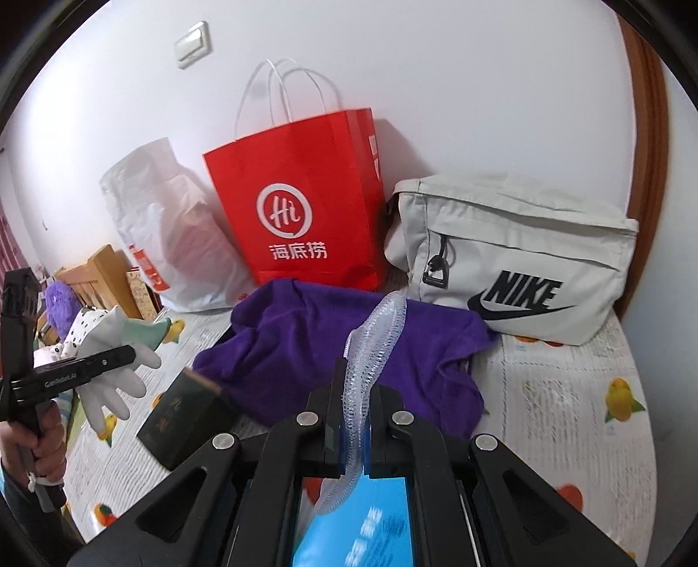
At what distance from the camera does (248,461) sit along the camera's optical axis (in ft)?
0.20

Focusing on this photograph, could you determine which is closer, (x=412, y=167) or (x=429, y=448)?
(x=429, y=448)

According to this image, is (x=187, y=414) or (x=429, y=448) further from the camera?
(x=187, y=414)

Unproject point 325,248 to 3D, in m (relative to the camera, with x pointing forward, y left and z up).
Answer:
(0.374, 0.042, 0.068)

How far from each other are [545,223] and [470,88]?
23.0 cm

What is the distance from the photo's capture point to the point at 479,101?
286 mm

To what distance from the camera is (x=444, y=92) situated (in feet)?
0.96

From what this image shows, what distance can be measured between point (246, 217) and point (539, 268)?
0.40 m

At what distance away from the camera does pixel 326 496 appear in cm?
9.6

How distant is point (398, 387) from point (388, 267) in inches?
7.86

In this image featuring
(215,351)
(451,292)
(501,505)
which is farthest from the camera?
(215,351)

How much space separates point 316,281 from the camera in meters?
0.42

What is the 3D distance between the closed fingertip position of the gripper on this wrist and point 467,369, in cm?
18.1

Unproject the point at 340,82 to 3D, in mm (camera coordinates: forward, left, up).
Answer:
(314, 22, 328)

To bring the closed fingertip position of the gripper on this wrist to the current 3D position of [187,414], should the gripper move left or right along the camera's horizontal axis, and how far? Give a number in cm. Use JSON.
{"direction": "left", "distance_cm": 18.0}

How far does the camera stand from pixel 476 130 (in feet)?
1.04

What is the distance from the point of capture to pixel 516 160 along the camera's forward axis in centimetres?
32.6

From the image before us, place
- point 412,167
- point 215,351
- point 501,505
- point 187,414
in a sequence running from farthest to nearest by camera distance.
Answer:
point 412,167, point 215,351, point 187,414, point 501,505

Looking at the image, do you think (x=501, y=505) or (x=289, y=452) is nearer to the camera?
(x=501, y=505)

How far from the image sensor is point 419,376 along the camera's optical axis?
11.50 inches

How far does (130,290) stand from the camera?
746 millimetres

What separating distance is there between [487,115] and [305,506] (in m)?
0.54

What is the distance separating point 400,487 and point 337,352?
0.669 feet

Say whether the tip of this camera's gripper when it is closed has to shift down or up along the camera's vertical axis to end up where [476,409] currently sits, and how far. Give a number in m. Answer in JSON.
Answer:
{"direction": "down", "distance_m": 0.071}

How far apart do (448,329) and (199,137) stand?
570mm

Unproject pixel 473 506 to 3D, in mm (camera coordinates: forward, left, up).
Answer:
(49, -31, -54)

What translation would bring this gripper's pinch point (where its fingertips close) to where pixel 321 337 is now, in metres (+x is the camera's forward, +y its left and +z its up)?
(0.239, 0.048, -0.020)
